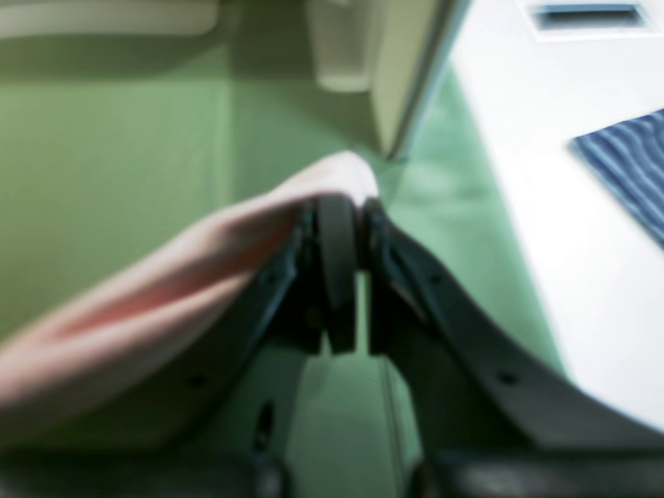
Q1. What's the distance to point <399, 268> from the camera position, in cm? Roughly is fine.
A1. 9

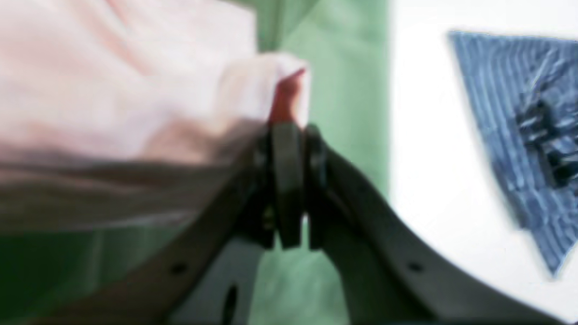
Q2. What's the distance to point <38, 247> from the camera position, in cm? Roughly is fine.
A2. 23

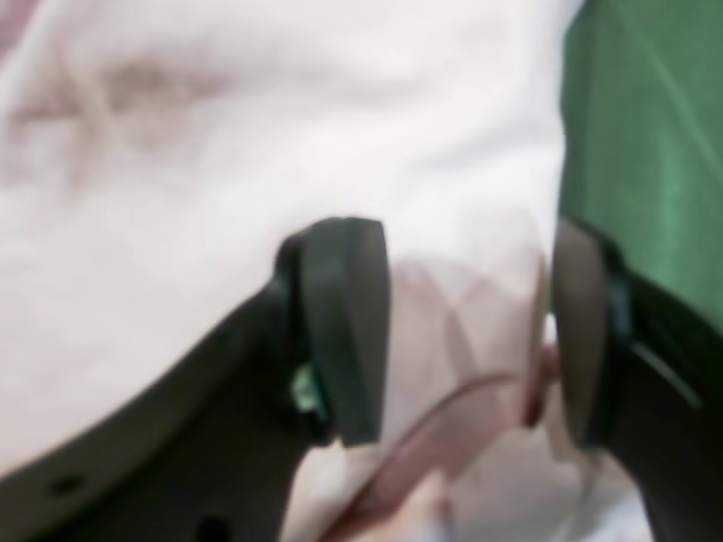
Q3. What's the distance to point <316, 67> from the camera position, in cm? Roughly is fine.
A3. 18

